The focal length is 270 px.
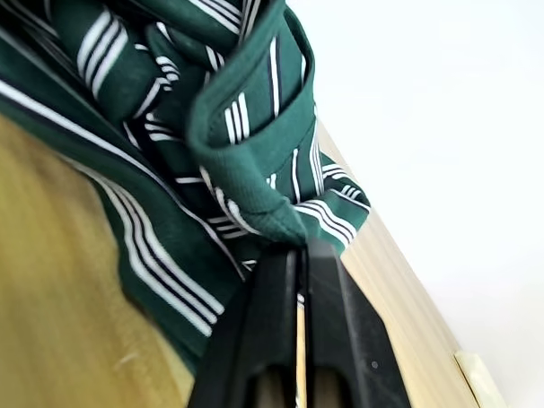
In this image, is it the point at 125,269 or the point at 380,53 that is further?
the point at 380,53

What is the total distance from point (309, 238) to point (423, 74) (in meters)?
0.612

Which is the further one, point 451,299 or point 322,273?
point 451,299

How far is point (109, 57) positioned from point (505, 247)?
2.249 ft

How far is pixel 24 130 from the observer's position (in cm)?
12.3

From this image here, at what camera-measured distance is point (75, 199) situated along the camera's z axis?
12.3 cm

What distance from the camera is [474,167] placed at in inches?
21.19

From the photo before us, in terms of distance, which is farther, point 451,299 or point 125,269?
point 451,299

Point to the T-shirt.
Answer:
(207, 110)

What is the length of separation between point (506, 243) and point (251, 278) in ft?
2.154

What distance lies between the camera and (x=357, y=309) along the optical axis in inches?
2.45

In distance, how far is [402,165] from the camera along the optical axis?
0.589 m

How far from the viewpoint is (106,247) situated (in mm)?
122

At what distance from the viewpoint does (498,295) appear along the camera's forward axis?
540 millimetres

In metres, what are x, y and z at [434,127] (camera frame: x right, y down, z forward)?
(0.326, -0.152, 0.557)

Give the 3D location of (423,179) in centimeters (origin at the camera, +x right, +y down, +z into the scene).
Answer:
(31.8, -5.0, 57.7)

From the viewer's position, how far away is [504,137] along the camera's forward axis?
20.16 inches

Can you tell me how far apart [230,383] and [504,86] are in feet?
2.204
